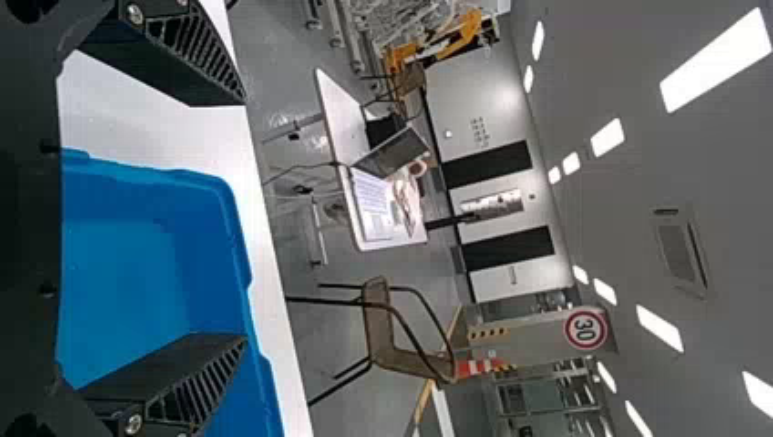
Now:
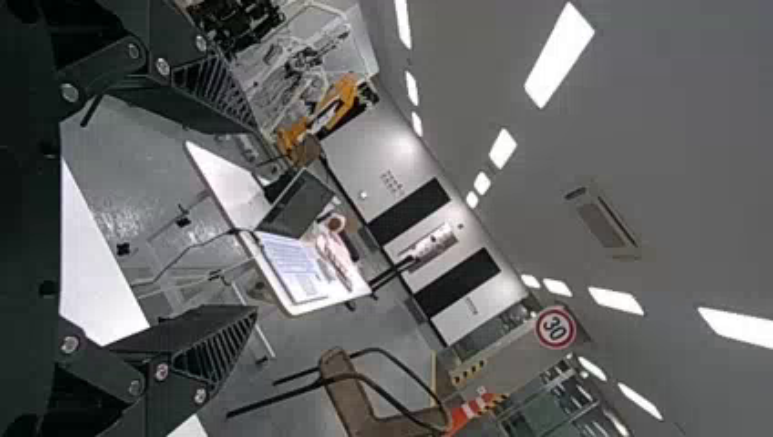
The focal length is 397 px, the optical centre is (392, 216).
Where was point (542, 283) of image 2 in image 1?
[591, 281]
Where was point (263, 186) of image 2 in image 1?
[366, 121]
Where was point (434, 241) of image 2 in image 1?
[500, 202]
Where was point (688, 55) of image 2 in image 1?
out of view
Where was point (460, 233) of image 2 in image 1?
[528, 204]
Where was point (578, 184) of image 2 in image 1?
[674, 205]
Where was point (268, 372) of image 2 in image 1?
[318, 274]
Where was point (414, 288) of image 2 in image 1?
[464, 239]
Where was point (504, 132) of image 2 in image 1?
[616, 122]
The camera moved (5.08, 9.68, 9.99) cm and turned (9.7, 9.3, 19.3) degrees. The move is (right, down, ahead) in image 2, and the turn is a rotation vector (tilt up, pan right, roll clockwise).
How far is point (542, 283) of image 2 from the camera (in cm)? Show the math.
Same point in image 1: (591, 281)
Lens distortion: small
Corrected for the turn = (591, 281) rotated by (-9.7, -9.3, -19.3) degrees = (541, 287)
Disparity in y = 287 − 283 = 4 px, too small to triangulate
Estimated depth ≈ 810.1 cm
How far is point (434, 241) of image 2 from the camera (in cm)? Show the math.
Same point in image 1: (500, 202)
Lens distortion: small
Corrected for the turn = (500, 202) rotated by (-9.7, -9.3, -19.3) degrees = (435, 244)
Disparity in y = 244 − 241 = 3 px, too small to triangulate
Estimated depth ≈ 940.8 cm
